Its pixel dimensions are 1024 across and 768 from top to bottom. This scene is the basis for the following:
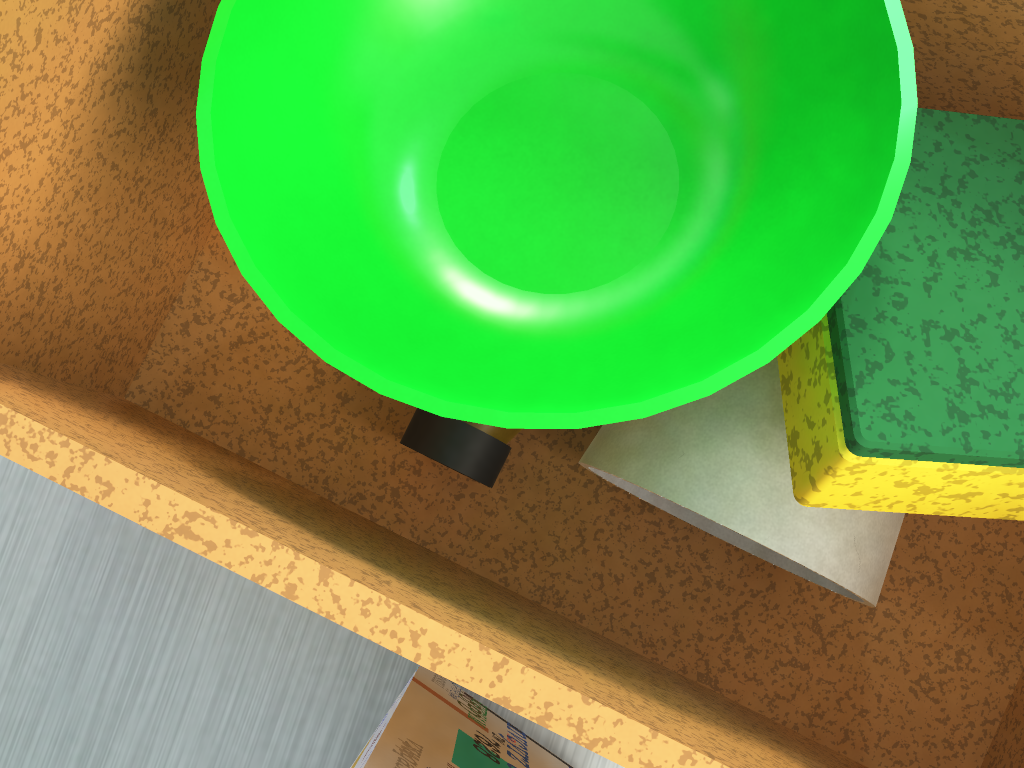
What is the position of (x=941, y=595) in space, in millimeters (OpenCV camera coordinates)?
(132, 65, 361)

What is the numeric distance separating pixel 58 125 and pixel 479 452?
0.14 m

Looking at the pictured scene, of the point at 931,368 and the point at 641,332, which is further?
the point at 641,332

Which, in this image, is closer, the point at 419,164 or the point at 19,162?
the point at 19,162

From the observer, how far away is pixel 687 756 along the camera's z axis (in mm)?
193

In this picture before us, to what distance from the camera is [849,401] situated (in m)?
0.23

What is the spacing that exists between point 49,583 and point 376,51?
0.20 metres

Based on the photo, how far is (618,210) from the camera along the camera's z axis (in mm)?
270

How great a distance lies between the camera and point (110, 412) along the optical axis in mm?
289

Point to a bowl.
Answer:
[553, 188]

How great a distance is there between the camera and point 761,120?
0.26 m

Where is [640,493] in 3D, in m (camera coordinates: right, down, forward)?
(0.039, 0.033, 0.354)

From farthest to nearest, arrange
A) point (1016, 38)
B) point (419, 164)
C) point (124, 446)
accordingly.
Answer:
1. point (1016, 38)
2. point (419, 164)
3. point (124, 446)

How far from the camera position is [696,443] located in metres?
0.29

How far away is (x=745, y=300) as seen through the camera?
24.5 cm

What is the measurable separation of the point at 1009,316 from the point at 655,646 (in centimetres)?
16.1

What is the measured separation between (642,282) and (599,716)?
0.11 metres

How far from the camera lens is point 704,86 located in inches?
10.75
